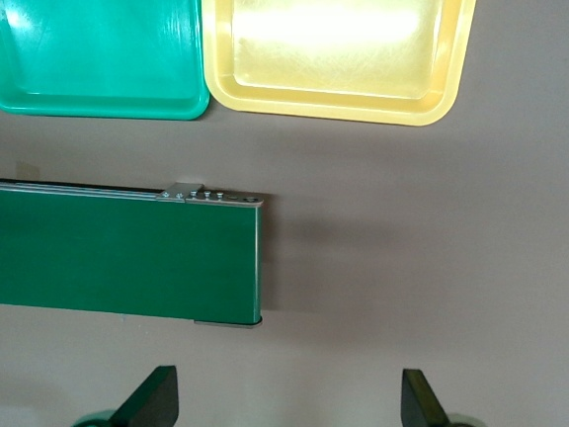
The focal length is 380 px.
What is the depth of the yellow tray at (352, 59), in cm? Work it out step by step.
Physical span ≈ 26.5 cm
Edge pixels: (204, 62), (462, 62)
Span in the image = 462 - 204 = 258 px
Distance = focal length · physical span / span in the image = 380 · 26.5 / 258 = 39.0 cm
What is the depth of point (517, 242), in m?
0.48
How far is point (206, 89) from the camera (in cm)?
41.1
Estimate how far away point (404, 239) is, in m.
0.49
